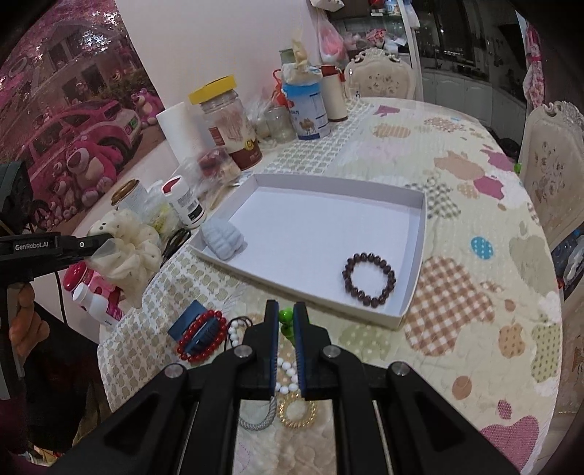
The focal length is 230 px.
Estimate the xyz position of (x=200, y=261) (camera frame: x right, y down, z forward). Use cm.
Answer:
(-14.0, 2.0, 36.9)

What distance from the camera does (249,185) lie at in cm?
44.7

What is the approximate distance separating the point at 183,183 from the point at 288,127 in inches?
14.65

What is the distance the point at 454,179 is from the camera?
31.9cm

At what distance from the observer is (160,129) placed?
0.46 m

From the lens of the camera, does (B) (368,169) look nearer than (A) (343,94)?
Yes

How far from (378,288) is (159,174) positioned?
558 millimetres

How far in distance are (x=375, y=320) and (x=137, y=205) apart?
474 millimetres

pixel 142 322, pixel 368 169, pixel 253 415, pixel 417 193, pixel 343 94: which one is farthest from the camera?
pixel 343 94

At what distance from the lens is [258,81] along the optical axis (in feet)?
2.21

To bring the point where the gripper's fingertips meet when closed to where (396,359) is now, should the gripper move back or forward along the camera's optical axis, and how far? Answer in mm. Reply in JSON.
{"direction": "forward", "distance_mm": 58}

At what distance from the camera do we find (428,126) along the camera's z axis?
47.8 centimetres

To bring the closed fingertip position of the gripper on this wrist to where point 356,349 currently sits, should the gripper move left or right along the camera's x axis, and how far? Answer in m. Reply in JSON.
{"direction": "right", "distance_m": 0.077}

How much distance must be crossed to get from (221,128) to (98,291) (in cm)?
46.0

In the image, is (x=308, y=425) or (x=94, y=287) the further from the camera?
(x=94, y=287)

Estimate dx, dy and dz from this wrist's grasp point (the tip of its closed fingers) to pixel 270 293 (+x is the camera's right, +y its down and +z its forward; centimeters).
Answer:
(-1.5, 2.0, 15.8)

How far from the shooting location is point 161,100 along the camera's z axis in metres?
0.42

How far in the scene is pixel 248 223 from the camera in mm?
394

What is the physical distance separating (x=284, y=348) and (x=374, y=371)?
180mm

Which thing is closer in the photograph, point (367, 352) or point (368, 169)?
point (367, 352)

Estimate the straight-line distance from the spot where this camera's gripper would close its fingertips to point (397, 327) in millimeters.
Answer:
151

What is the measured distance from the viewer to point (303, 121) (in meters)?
0.53

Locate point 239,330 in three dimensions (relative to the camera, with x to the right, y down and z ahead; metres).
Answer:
(-0.052, 0.100, 0.264)

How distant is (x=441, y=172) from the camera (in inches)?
13.39

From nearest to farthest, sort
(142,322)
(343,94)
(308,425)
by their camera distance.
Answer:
(308,425) < (142,322) < (343,94)

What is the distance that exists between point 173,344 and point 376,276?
29.1 centimetres

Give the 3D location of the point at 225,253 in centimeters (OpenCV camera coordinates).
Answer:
(-8.6, 0.5, 33.3)
